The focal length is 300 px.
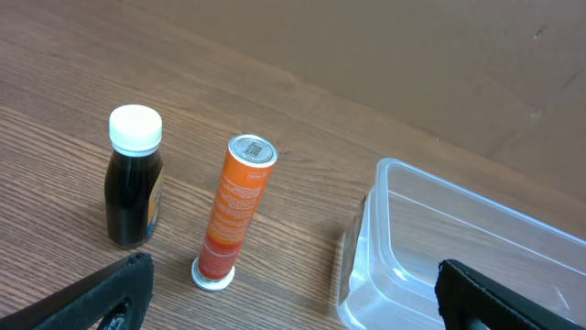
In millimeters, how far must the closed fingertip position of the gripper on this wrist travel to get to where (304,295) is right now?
183

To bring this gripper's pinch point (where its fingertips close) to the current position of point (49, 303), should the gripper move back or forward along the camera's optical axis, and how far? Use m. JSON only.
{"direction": "back", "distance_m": 0.034}

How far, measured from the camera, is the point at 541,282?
0.35 meters

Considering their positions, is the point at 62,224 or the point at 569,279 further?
the point at 569,279

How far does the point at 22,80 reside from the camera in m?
0.34

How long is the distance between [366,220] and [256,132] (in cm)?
22.3

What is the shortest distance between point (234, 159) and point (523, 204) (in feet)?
1.91

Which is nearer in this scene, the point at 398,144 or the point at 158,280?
the point at 158,280

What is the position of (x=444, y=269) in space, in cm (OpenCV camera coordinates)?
(4.7, 3.2, 9.2)

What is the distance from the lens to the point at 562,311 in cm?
33.2

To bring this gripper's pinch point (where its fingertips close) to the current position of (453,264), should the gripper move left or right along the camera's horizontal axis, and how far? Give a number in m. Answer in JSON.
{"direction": "right", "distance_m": 0.048}

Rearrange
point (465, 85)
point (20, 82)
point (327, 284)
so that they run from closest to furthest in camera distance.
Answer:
point (327, 284) < point (20, 82) < point (465, 85)

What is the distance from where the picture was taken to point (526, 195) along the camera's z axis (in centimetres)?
56.3

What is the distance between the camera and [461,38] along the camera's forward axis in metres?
0.51

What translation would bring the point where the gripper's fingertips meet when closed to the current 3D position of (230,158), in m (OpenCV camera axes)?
(-0.033, -0.038, 0.062)

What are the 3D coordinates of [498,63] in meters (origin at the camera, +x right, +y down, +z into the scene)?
(0.361, -0.180, 0.520)

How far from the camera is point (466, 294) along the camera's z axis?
80 millimetres

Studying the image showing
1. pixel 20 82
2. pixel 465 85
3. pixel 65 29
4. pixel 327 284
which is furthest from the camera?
pixel 465 85

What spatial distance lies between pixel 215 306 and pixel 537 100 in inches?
25.19

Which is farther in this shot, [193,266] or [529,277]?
[529,277]

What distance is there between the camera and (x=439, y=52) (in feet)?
1.74

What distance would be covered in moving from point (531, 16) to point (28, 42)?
0.74m

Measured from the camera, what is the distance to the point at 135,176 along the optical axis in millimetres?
189

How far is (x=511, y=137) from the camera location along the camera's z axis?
0.59m

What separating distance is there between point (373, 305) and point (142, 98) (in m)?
0.36

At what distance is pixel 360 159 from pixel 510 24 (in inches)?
13.38

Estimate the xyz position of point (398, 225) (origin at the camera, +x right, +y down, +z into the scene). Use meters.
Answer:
(0.130, 0.074, 0.369)
